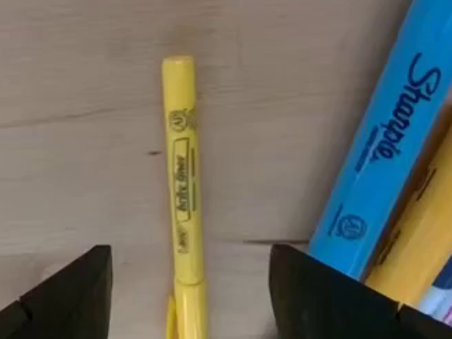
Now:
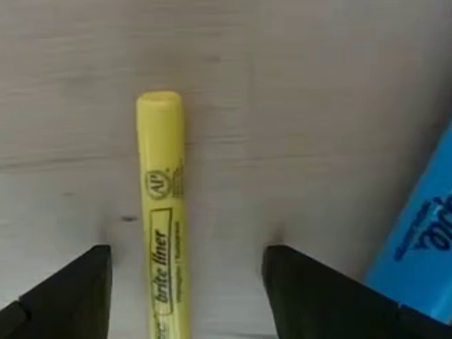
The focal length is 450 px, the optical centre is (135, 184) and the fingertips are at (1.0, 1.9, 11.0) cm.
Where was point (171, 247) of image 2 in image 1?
[188, 168]
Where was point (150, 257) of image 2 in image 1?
[173, 176]
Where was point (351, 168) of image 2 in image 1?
[315, 104]
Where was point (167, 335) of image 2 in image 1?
[186, 238]
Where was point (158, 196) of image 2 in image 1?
[179, 129]
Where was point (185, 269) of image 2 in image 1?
[199, 185]
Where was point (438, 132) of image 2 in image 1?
[376, 77]
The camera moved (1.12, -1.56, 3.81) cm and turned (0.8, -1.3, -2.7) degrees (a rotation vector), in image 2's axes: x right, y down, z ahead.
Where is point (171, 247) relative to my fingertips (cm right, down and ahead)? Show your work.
Same point in image 1: (188, 168)
Lens distortion: small
Corrected for the turn = (188, 168) rotated by (-0.8, 1.3, 2.7) degrees = (199, 177)
Parallax in y = 177 − 247 = -70 px
Pixels from centre = 177 − 184 = -7 px
Depth = (focal length × move down − pixels from centre × move ahead) / parallax = (450 × (-1.56) − (-7) × 3.81) / (-70) = (-702 − (-26.67)) / (-70) = -675.33 / (-70) = 9.6 cm
Right of the camera = (x − centre x) × depth / focal length = (171 − 135) × 9.6 / 450 = 0.8 cm
Down from the camera = (y − centre y) × depth / focal length = (247 − 184) × 9.6 / 450 = 1.3 cm
Offset = (right, down, depth) − fingertips = (0.8, 1.3, 9.6) − (1.0, 1.9, 11.0) = (-0.2, -0.6, -1.4) cm
Between the fingers? yes
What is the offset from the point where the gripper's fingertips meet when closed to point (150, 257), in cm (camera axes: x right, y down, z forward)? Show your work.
Same point in image 1: (173, 176)
Lens distortion: small
Corrected for the turn = (173, 176) rotated by (-0.8, 1.3, 2.7) degrees = (183, 184)
Parallax in y = 184 − 257 = -73 px
Pixels from centre = 184 − 184 = 0 px
Depth = (focal length × move down − pixels from centre × move ahead) / parallax = (450 × (-1.56) − 0 × 3.81) / (-73) = (-702 − 0) / (-73) = -702 / (-73) = 9.6 cm
Right of the camera = (x − centre x) × depth / focal length = (150 − 135) × 9.6 / 450 = 0.3 cm
Down from the camera = (y − centre y) × depth / focal length = (257 − 184) × 9.6 / 450 = 1.6 cm
Offset = (right, down, depth) − fingertips = (0.3, 1.6, 9.6) − (1.0, 1.9, 11.0) = (-0.7, -0.3, -1.4) cm
Between the fingers? yes
